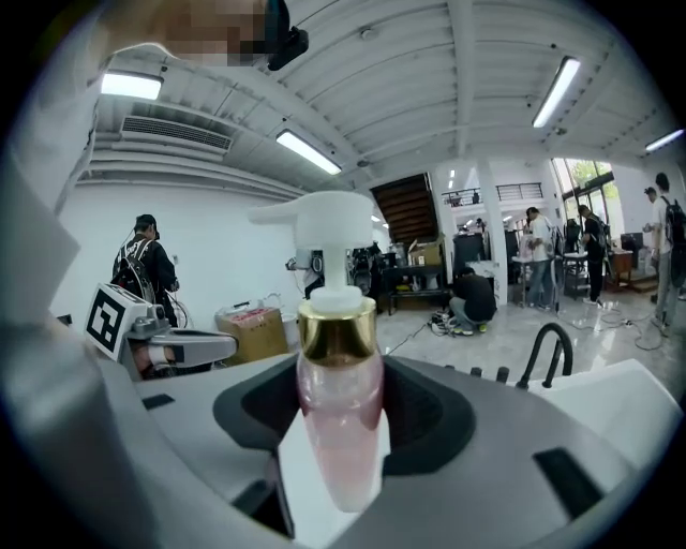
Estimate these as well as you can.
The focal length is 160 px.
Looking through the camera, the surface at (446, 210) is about 299 cm away.
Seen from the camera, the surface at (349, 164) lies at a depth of 277 cm.
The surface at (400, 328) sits 233 cm from the camera.
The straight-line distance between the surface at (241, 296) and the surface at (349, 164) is 306 cm.
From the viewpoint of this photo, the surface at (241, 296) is 226 cm away.
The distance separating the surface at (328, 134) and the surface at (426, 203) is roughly 308 cm.
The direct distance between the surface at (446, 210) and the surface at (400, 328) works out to 265 cm.
